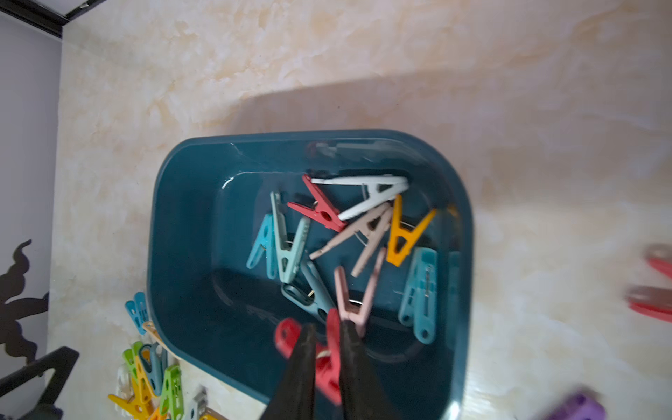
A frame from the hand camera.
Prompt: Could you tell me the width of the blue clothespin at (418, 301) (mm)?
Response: 23 mm

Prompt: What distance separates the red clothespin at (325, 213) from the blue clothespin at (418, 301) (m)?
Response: 0.094 m

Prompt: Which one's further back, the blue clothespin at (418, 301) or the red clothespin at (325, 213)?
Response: The red clothespin

